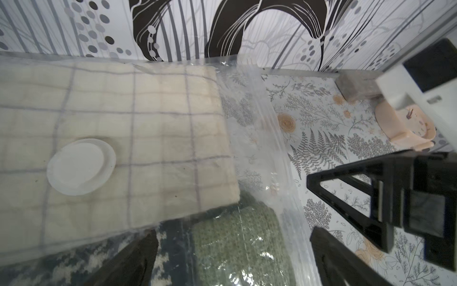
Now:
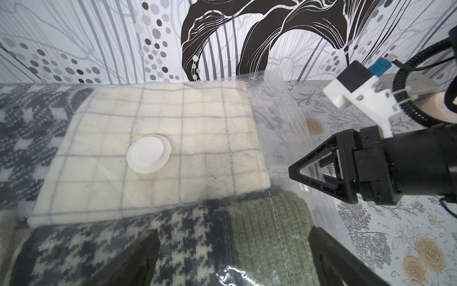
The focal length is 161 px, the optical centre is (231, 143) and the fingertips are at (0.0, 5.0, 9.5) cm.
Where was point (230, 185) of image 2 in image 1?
[195, 203]
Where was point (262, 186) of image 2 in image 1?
[231, 202]
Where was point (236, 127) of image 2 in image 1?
[203, 128]
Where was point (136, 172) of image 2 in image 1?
[63, 194]
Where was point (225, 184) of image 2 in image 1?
[187, 201]
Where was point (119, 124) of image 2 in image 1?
[34, 123]
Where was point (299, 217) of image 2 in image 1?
[269, 232]
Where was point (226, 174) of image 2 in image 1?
[189, 189]
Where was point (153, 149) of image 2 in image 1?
[88, 160]
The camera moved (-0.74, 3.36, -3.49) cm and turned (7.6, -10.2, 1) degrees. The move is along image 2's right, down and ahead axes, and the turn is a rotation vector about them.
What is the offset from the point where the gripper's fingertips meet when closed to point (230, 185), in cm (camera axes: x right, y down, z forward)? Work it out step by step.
Same point in image 1: (195, 203)
Lens distortion: small
With the camera's turn undone = (195, 203) rotated by (-7.6, 10.2, -1) degrees = (224, 227)
Shift in y = 227 - 185 = 42 px
Pixels from centre = 227 - 143 = 84 px
Depth = (focal length * move down - pixels from centre * move ahead) / shift = (161 * 3.36 - 84 * (-3.49)) / 42 = (540.96 - (-293.16)) / 42 = 834.12 / 42 = 19.9 cm
Right of the camera: about 0.0 cm
Down from the camera: about 4.9 cm
From the fingertips = (right, down, depth) - fingertips = (0.0, 4.9, 19.9) - (0.0, 5.0, 9.5) = (0.0, -0.1, 10.4) cm
Between the fingers? no
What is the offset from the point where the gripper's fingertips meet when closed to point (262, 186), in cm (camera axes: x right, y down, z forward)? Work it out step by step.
Same point in image 1: (231, 202)
Lens distortion: small
With the camera's turn undone = (231, 202) rotated by (-7.6, 10.2, -1) degrees = (262, 229)
Shift in y = 229 - 186 = 43 px
Pixels from centre = 229 - 143 = 86 px
Depth = (focal length * move down - pixels from centre * move ahead) / shift = (161 * 3.36 - 86 * (-3.49)) / 43 = (540.96 - (-300.14)) / 43 = 841.1 / 43 = 19.6 cm
Right of the camera: about 3.8 cm
Down from the camera: about 4.9 cm
From the fingertips = (right, down, depth) - fingertips = (3.8, 4.9, 19.6) - (0.0, 5.0, 9.5) = (3.8, -0.1, 10.1) cm
Between the fingers? no
